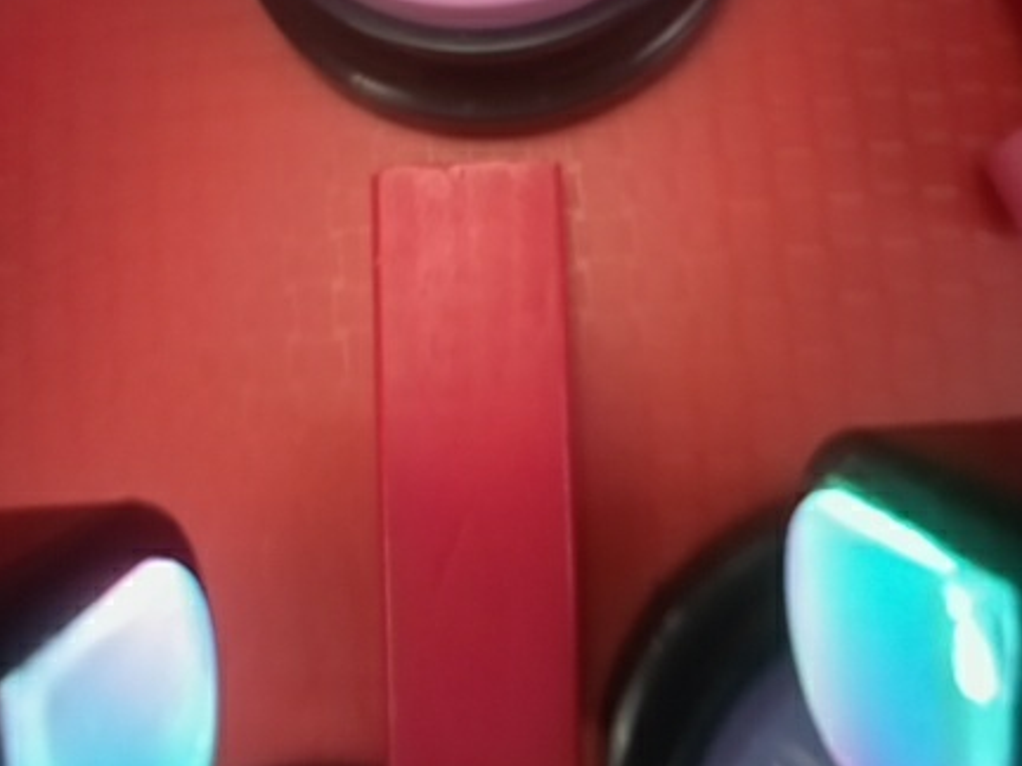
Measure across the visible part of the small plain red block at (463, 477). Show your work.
Actual size ≈ 2.7 cm
Edges: (383, 480), (569, 474)
Apparent size = √((569 − 383)² + (480 − 474)²) = 186 px
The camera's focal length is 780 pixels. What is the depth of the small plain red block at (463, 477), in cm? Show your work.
Depth = focal length × actual size / apparent size = 780 × 2.7 / 186 = 11.3 cm
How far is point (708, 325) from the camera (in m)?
0.130
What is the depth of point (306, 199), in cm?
13.5
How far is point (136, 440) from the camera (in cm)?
13.2
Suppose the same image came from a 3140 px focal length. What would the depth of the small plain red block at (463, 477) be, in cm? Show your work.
Depth = focal length × actual size / apparent size = 3140 × 2.7 / 186 = 45.6 cm
